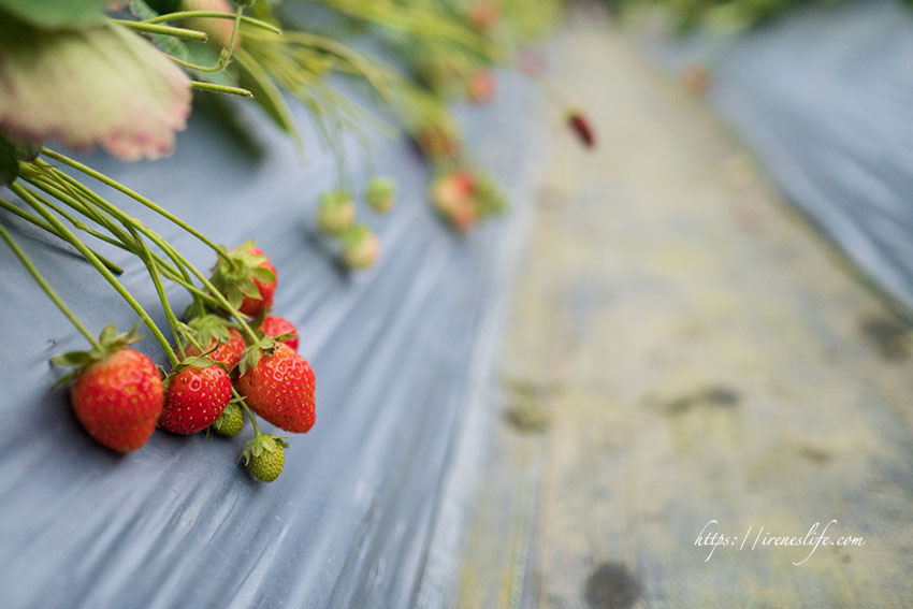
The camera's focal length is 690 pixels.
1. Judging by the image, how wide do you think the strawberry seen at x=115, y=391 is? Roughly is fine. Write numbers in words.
three centimetres
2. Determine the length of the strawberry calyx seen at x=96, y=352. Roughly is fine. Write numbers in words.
three centimetres
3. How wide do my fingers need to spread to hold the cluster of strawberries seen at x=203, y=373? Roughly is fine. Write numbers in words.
nine centimetres
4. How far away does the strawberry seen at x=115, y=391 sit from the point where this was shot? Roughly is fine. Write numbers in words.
twenty-two centimetres
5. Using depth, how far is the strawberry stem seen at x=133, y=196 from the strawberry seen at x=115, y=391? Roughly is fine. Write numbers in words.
eight centimetres
